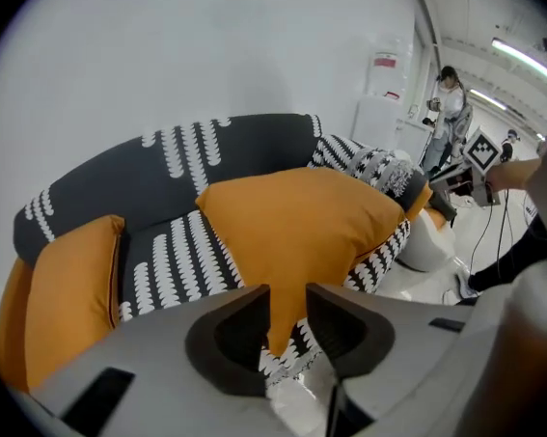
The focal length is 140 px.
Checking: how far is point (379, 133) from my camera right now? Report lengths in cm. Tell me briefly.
72.0 cm or so.
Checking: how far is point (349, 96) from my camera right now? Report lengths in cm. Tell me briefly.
68.4 cm or so.
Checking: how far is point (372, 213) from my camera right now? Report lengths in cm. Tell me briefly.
28.3 cm or so.
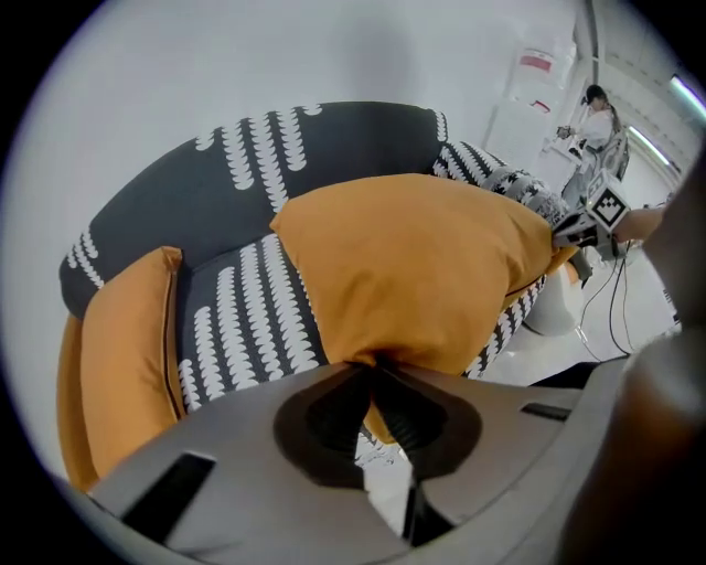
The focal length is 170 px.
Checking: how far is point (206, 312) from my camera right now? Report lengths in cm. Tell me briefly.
27.7 cm or so.
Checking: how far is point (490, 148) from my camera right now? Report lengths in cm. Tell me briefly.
59.9 cm or so.
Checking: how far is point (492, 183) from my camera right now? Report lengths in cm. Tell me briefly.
39.2 cm or so.
